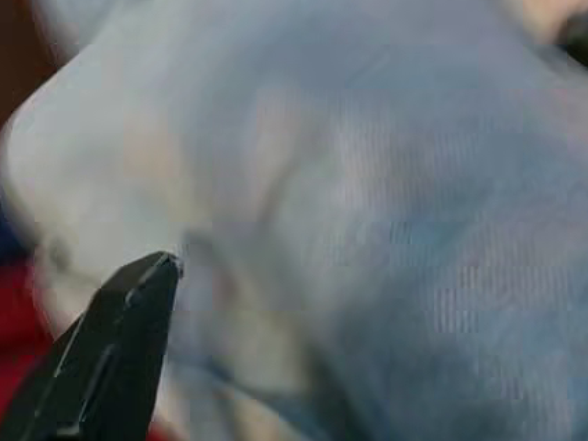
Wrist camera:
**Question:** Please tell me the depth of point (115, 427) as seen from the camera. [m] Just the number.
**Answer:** 0.079

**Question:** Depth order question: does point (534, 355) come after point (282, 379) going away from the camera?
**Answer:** No.

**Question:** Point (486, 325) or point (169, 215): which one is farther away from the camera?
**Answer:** point (169, 215)

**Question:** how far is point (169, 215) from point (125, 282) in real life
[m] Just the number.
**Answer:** 0.036

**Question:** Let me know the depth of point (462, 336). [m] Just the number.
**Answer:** 0.083

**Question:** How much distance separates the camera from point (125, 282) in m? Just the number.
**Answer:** 0.097

